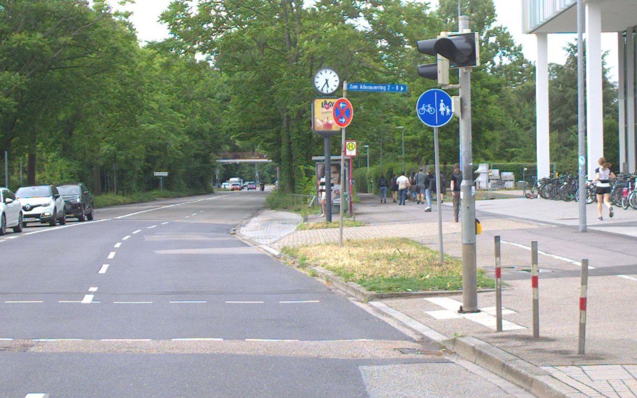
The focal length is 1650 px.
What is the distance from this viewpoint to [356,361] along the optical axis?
14.5 meters

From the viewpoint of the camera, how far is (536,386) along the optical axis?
12.2 m

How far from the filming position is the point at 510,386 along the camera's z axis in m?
12.6

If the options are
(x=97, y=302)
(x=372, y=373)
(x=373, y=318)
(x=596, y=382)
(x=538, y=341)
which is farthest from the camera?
(x=97, y=302)

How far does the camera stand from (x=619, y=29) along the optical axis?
79.7 meters

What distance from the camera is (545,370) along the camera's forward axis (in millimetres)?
12498

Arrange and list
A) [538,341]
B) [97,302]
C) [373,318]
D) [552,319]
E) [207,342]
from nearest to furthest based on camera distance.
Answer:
[538,341] < [207,342] < [552,319] < [373,318] < [97,302]

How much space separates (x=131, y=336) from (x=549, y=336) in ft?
14.6

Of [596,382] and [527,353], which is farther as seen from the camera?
[527,353]

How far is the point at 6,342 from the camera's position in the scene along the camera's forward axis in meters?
16.0

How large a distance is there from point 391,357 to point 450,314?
4242mm

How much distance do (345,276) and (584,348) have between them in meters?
11.2

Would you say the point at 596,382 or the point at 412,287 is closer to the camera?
the point at 596,382

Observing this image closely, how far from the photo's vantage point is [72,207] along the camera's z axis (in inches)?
2416

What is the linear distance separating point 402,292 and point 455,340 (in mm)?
5011

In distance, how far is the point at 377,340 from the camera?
16231 millimetres

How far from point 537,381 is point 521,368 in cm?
64

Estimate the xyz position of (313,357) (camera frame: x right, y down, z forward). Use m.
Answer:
(-0.04, 1.40, 14.67)

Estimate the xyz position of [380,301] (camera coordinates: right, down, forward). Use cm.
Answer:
(78, 129, 2086)

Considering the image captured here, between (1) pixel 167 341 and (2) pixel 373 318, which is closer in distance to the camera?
(1) pixel 167 341

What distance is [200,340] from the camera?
16.1 metres

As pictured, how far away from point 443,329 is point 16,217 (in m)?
34.4

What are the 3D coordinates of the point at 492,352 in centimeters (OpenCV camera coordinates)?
(147, 128, 1392)
